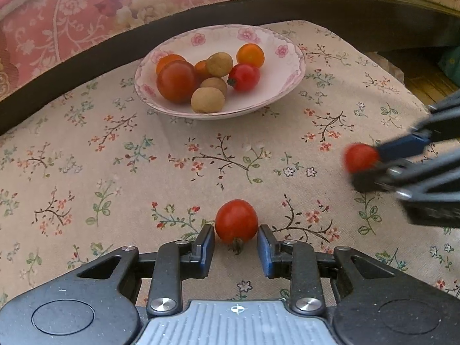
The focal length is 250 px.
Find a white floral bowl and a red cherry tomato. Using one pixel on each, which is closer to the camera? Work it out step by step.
White floral bowl: at (282, 69), depth: about 25.3 cm
Red cherry tomato: at (244, 77), depth: about 22.8 cm
Comparison: 22.8 < 25.3
Answer: red cherry tomato
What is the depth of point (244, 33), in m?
0.286
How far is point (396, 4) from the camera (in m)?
0.397
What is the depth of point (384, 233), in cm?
16.3
